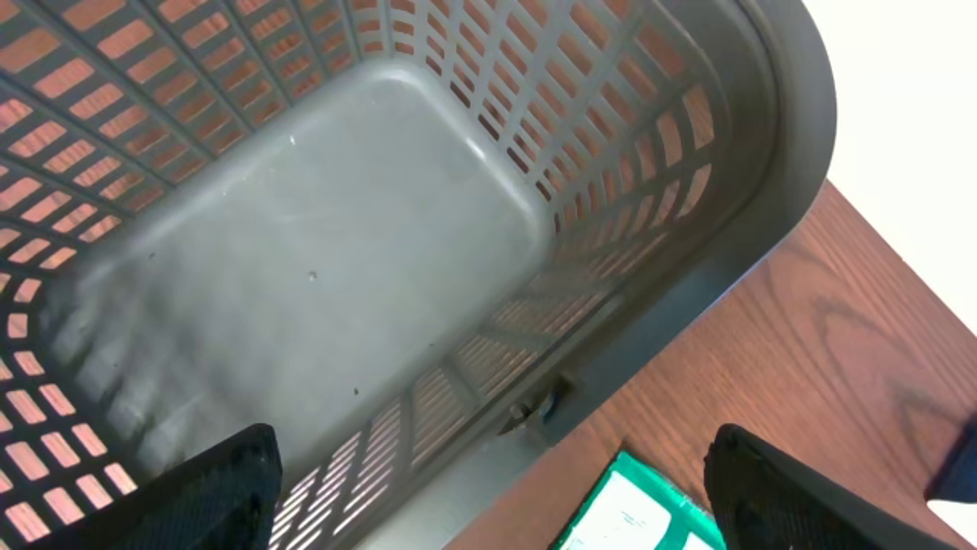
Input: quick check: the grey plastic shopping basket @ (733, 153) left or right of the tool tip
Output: right
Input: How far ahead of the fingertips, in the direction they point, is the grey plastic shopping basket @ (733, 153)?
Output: 14.8 cm
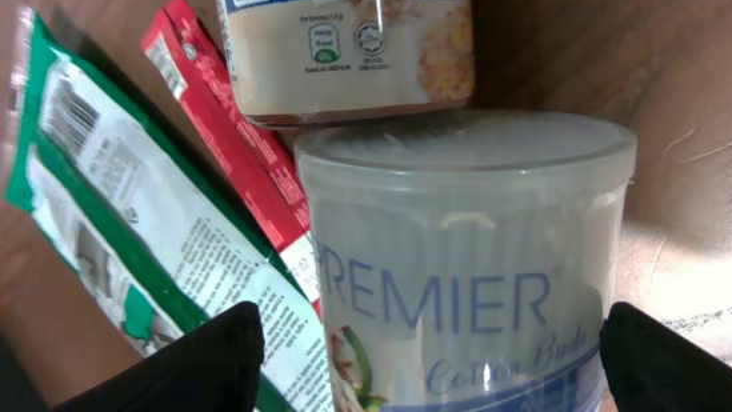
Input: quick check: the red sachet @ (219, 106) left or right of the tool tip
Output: left
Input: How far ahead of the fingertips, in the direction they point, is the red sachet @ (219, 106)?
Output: 10.8 cm
